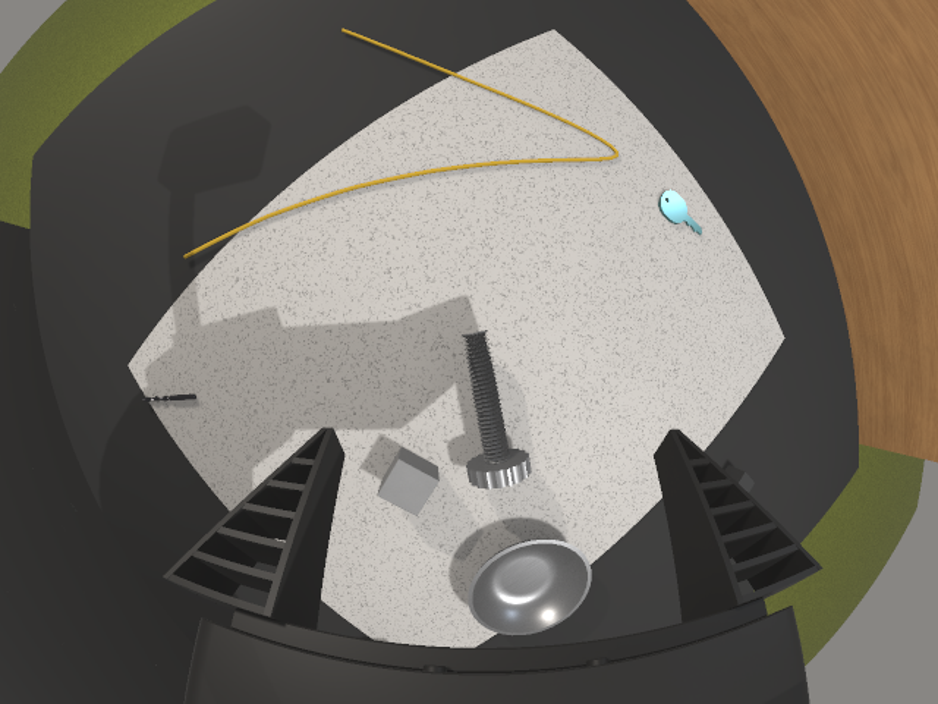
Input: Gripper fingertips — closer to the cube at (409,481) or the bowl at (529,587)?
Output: cube
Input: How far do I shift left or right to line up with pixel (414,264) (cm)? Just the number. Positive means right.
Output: -4.9
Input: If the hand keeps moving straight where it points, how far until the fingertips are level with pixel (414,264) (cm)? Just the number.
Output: 13.8
